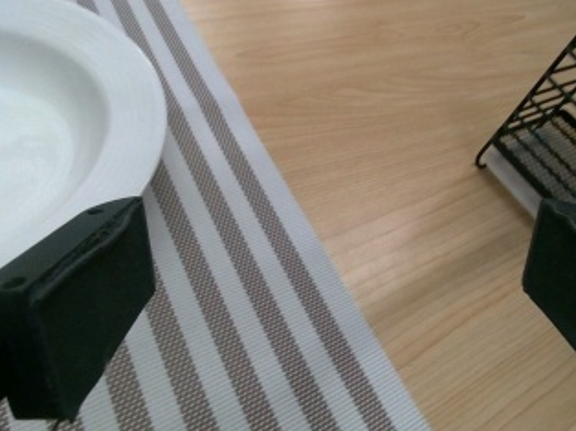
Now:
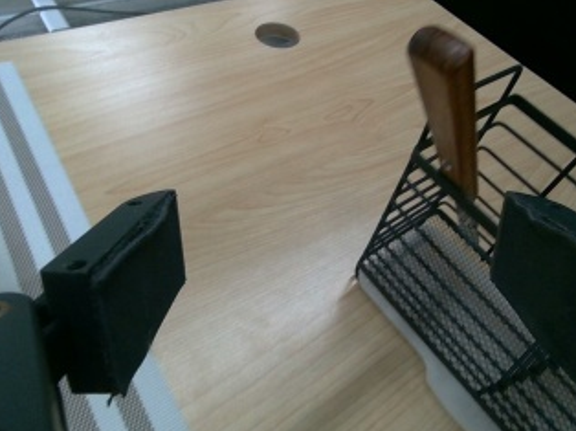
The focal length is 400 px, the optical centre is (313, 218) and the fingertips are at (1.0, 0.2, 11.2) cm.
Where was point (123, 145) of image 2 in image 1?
[251, 19]
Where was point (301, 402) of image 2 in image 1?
[432, 256]
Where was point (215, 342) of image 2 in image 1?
[350, 192]
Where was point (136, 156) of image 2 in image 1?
[263, 30]
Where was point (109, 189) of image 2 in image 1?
[239, 53]
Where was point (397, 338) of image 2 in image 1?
[518, 220]
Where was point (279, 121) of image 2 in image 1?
[393, 26]
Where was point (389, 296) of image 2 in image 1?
[525, 174]
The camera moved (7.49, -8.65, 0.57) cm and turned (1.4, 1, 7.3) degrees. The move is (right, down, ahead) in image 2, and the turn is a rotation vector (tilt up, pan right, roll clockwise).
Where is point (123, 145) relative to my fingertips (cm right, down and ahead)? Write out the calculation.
Same point in image 1: (251, 19)
Lens distortion: small
Without the rotation = (251, 19) rotated by (-1.4, -1, -7.3) degrees = (221, 40)
Shift in y = 40 - 145 = -105 px
Pixels from centre = 40 - 218 = -178 px
Depth = (focal length × move down - pixels from centre × move ahead) / shift = (400 × (-8.65) - (-178) × 0.57) / (-105) = (-3460 - (-101.46)) / (-105) = -3358.54 / (-105) = 32.0 cm
Right of the camera = (x - centre x) × depth / focal length = (123 - 313) × 32.0 / 400 = -15.2 cm
Down from the camera = (y - centre y) × depth / focal length = (145 - 218) × 32.0 / 400 = -5.8 cm
From the fingertips = (right, down, depth) - fingertips = (-15.2, -5.8, 32.0) - (1.0, 0.2, 11.2) = (-16.2, -6.0, 20.8) cm
Is that point where the fingertips would close? no
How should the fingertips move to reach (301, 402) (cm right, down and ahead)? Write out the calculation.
Same point in image 1: (432, 256)
Lens distortion: small
Without the rotation = (432, 256) rotated by (-1.4, -1, -7.3) degrees = (429, 251)
Shift in y = 251 - 402 = -151 px
Pixels from centre = 251 - 218 = 33 px
Depth = (focal length × move down - pixels from centre × move ahead) / shift = (400 × (-8.65) - 33 × 0.57) / (-151) = (-3460 - 18.81) / (-151) = -3478.81 / (-151) = 23.0 cm
Right of the camera = (x - centre x) × depth / focal length = (301 - 313) × 23.0 / 400 = -0.7 cm
Down from the camera = (y - centre y) × depth / focal length = (402 - 218) × 23.0 / 400 = 10.6 cm
From the fingertips = (right, down, depth) - fingertips = (-0.7, 10.6, 23.0) - (1.0, 0.2, 11.2) = (-1.7, 10.4, 11.8) cm
Is that point where the fingertips would close? no
